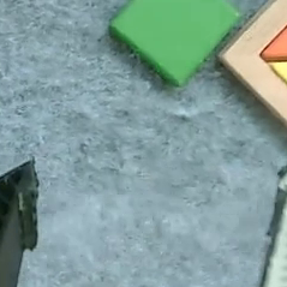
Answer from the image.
(1) Range to pixel (x=276, y=257)?
Solution: Roughly 3.8 inches from the viewpoint.
(2) Distance of pixel (x=132, y=34) from the lens?
Solution: The camera is 7.8 inches from pixel (x=132, y=34).
(3) Distance of the green square at (x=174, y=18) from the lens?
Solution: Close to 7.8 inches.
(4) What's the as-the-crow-flies distance from the green square at (x=174, y=18) to pixel (x=49, y=239)?
Solution: Just about 3.9 inches.
(5) how far away is pixel (x=85, y=119) from the camera in this shot
Solution: I'd say 8.3 inches.
(6) Roughly how far is pixel (x=85, y=119) from pixel (x=82, y=215) in the actual scene?
Solution: I get 1.5 inches.
